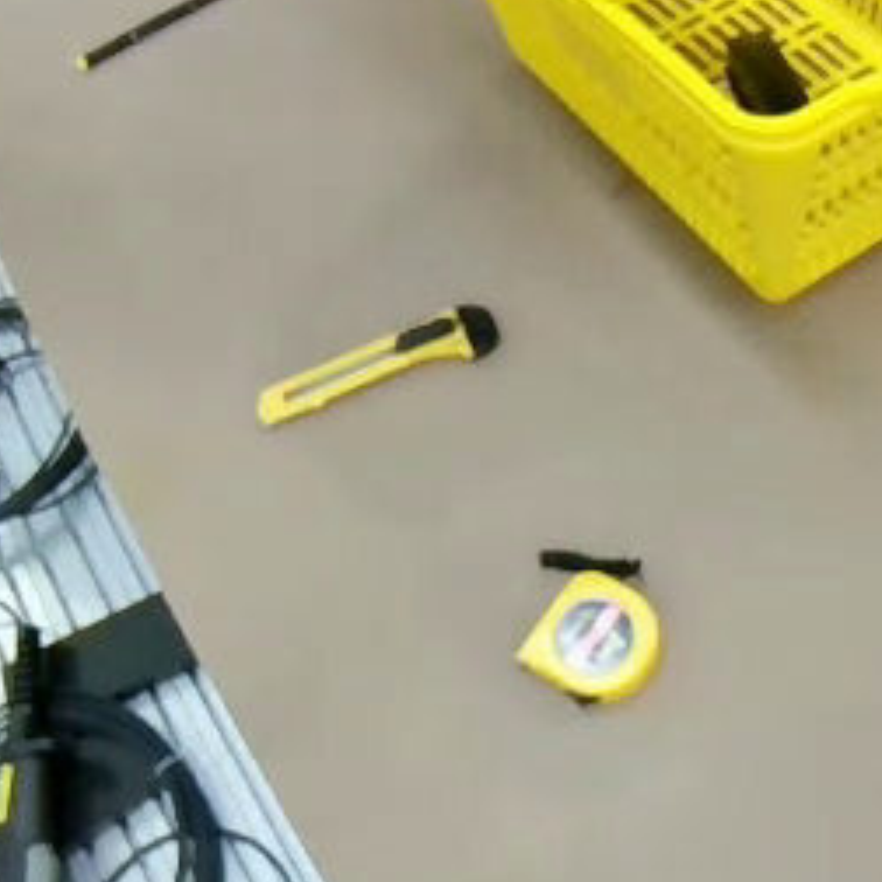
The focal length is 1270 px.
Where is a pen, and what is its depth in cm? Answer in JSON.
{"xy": [117, 47], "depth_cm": 86.2}
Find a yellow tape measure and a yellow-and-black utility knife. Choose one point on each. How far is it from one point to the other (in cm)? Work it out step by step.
Yellow tape measure: at (600, 645), depth ≈ 61.6 cm
Yellow-and-black utility knife: at (467, 330), depth ≈ 70.5 cm
Offset in the image plane ≈ 19.0 cm
Depth offset = 70.5 - 61.6 = 8.9 cm
Total distance = sqrt(offset in the image plane^2 + depth offset^2) = sqrt(19.0^2 + 8.9^2) = 21.0 cm
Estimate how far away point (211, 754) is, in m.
0.801
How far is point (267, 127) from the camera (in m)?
0.804
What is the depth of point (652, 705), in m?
0.624
